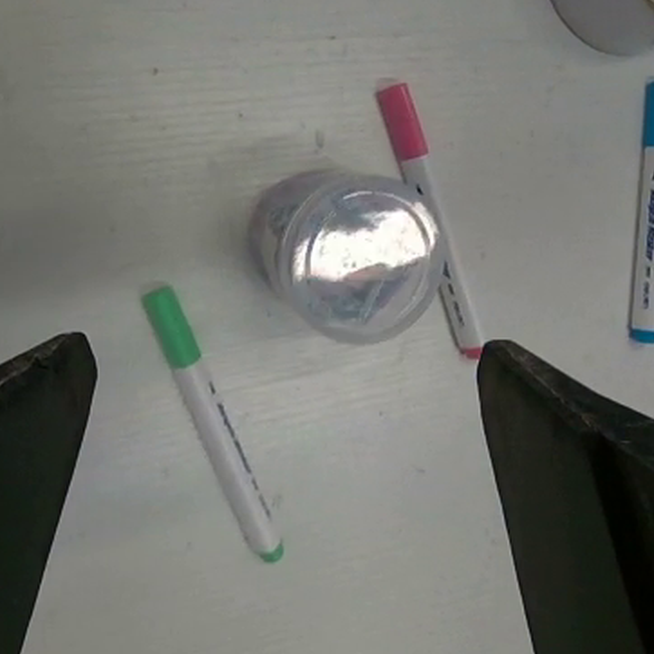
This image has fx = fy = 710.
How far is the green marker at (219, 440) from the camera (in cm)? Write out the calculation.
Physical span ≈ 12.3 cm
Edges: (154, 289), (272, 561)
Span in the image = √((272 - 154)² + (561 - 289)²) = 296 px
Depth = focal length × physical span / span in the image = 710 × 12.3 / 296 = 29.5 cm
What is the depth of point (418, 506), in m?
0.32
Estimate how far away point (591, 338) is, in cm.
33.5
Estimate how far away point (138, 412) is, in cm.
27.9
